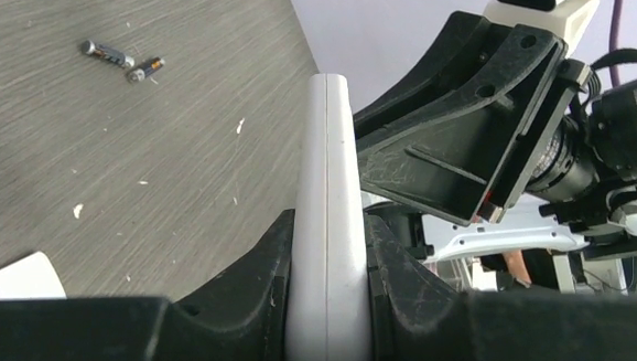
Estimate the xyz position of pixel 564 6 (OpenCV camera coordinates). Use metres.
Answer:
(0.130, -0.092, 0.240)

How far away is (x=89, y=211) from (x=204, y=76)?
20.4cm

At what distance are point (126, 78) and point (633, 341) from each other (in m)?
0.417

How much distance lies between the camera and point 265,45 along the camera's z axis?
628 millimetres

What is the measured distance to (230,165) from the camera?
19.89 inches

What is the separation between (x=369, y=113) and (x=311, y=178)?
0.363 feet

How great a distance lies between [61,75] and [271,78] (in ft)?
1.036

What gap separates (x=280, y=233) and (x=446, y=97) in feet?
0.423

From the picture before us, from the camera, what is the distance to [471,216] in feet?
0.757

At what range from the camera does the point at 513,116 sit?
22.3 cm

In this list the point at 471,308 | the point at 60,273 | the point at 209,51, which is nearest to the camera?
the point at 471,308

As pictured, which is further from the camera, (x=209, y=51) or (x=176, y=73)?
(x=209, y=51)

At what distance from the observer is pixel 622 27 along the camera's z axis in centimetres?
65.8

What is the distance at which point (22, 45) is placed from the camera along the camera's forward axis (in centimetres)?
31.8

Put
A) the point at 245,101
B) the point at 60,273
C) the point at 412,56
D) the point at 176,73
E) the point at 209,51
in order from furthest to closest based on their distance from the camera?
1. the point at 412,56
2. the point at 245,101
3. the point at 209,51
4. the point at 176,73
5. the point at 60,273

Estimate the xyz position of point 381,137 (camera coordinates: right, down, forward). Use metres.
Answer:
(0.027, -0.019, 0.204)

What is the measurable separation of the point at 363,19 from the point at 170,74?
0.397 m

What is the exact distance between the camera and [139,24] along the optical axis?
0.421m

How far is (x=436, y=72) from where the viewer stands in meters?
0.238

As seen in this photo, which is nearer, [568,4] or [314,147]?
[314,147]

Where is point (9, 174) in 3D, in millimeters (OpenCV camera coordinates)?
(-187, -4, 294)

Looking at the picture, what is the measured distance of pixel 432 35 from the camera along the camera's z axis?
73.4cm

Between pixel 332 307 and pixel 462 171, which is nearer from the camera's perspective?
pixel 332 307
